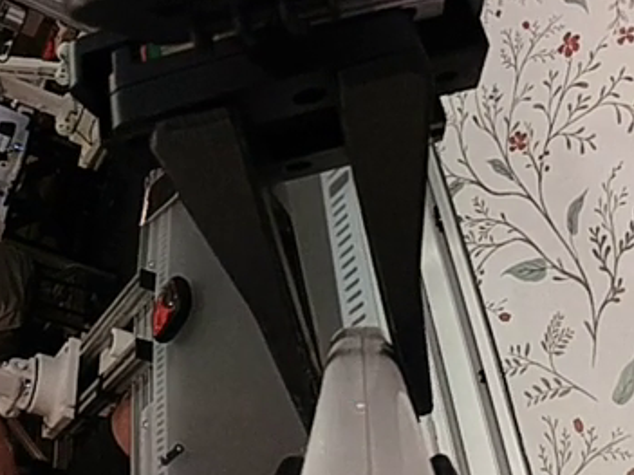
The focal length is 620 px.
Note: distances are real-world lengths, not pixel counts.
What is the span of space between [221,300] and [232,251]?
22.06 inches

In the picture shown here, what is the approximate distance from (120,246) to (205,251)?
2.963 m

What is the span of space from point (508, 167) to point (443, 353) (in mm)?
133

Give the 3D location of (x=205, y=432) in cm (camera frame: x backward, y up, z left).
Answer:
(-62.8, -20.7, 11.9)

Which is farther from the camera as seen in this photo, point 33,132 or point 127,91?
point 33,132

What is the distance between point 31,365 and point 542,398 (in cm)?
91.1

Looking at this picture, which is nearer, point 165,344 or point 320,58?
point 320,58

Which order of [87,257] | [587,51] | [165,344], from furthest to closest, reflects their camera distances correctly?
[87,257] > [165,344] > [587,51]

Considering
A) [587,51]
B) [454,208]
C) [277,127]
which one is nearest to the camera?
[277,127]

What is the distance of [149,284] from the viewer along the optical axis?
853 millimetres

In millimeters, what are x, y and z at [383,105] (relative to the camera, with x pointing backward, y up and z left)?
(-125, 27, -14)

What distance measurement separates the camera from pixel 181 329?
29.42 inches

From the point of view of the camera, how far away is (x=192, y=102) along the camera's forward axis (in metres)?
0.128

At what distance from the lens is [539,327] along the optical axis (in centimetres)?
34.8

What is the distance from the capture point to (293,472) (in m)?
0.089

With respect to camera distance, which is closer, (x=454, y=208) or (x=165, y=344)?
(x=454, y=208)

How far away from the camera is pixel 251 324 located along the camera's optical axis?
24.15 inches

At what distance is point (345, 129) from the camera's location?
127 mm

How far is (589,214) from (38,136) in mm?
4126

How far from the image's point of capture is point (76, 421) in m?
0.959

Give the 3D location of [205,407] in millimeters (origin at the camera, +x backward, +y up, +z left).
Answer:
(-647, -184, 121)

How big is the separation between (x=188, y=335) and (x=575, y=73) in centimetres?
53.1

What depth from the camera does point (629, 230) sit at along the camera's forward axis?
1.033 feet
